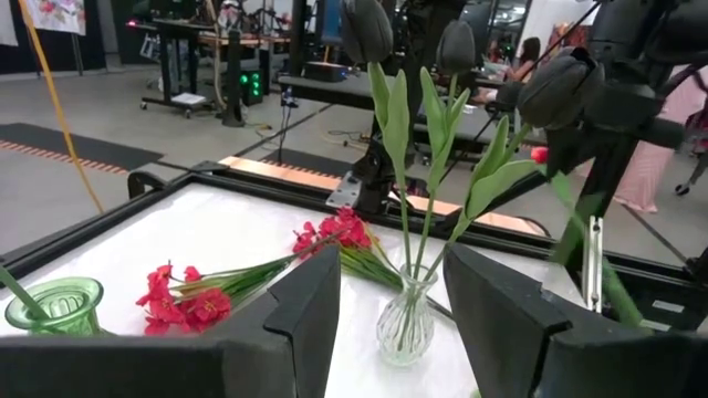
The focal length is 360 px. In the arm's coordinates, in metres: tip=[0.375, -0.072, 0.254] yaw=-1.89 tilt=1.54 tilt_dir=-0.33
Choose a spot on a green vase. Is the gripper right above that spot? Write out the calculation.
Green vase: at (68, 296)
Going straight down, the gripper lands: below the picture
Error right in the picture: about -0.189 m
Error up in the picture: about 0.107 m
Picture right, in the arm's axes = (cos(yaw), sin(yaw)) = (cos(-1.89), sin(-1.89)) = (-0.314, -0.949)
Picture up, in the arm's axes = (-sin(yaw), cos(yaw)) = (0.949, -0.314)
Move = error right * picture right + error up * picture up = -0.189 * (-0.314, -0.949) + 0.107 * (0.949, -0.314) = (0.161, 0.146) m
Goal = tip + move = (0.375, -0.072) + (0.161, 0.146) = (0.536, 0.074) m
Distance to move = sqrt(0.161^2 + 0.146^2) = 0.217 m
Lined up (within 0.02 m)? 0.217 >= 0.02, so no
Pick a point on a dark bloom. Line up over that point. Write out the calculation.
Dark bloom: at (367, 33)
Going straight down, the gripper lands: below the picture
Error right in the picture: about -0.014 m
Error up in the picture: about 0.168 m
Picture right, in the arm's axes = (cos(yaw), sin(yaw)) = (cos(-1.89), sin(-1.89)) = (-0.314, -0.949)
Picture up, in the arm's axes = (-sin(yaw), cos(yaw)) = (0.949, -0.314)
Move = error right * picture right + error up * picture up = -0.014 * (-0.314, -0.949) + 0.168 * (0.949, -0.314) = (0.164, -0.039) m
Goal = tip + move = (0.375, -0.072) + (0.164, -0.039) = (0.539, -0.111) m
Distance to move = sqrt(0.164^2 + (-0.039)^2) = 0.169 m
Lined up to begin with (within 0.02 m)? 0.169 >= 0.02, so no
